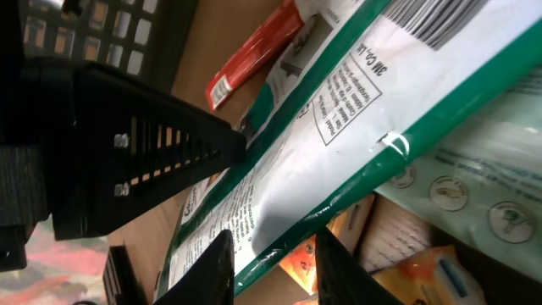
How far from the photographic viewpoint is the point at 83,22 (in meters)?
0.273

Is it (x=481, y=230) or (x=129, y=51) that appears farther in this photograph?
(x=129, y=51)

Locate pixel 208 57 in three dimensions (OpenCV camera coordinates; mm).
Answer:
(-64, -101, 294)

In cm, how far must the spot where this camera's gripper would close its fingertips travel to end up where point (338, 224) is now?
4.3

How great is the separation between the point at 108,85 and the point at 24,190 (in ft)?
0.140

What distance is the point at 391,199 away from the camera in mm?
118

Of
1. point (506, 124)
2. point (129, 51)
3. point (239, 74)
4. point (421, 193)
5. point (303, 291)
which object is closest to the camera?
point (506, 124)

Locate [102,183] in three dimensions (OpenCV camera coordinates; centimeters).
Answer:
(-6.4, 1.2, 10.5)

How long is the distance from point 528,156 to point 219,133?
11.5 centimetres

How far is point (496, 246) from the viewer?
89 mm

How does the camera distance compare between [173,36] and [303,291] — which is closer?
[303,291]

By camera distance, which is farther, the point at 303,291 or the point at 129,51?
the point at 129,51

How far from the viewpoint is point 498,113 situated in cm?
8.3

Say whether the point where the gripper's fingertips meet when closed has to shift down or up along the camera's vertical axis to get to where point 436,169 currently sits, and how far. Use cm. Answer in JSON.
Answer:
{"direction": "up", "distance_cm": 2.8}

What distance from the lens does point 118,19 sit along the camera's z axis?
0.955ft

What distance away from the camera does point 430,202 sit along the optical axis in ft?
0.343

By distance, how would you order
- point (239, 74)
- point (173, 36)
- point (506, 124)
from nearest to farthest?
point (506, 124)
point (239, 74)
point (173, 36)

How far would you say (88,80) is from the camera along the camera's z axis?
9.4 centimetres

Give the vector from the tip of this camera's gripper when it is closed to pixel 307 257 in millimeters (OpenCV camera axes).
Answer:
(21, 22, 51)

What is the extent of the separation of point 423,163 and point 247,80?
0.516 feet

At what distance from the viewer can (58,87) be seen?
0.089 m

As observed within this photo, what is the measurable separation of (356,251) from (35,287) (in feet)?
3.265

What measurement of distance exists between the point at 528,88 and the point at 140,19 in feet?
1.112

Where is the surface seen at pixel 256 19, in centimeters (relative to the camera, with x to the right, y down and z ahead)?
(-1.1, -11.2, 23.4)

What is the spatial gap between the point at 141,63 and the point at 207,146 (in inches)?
9.64

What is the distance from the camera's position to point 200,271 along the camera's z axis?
6.5 centimetres

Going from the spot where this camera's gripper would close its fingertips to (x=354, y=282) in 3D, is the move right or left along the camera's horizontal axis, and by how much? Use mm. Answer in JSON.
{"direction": "right", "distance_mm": 19}
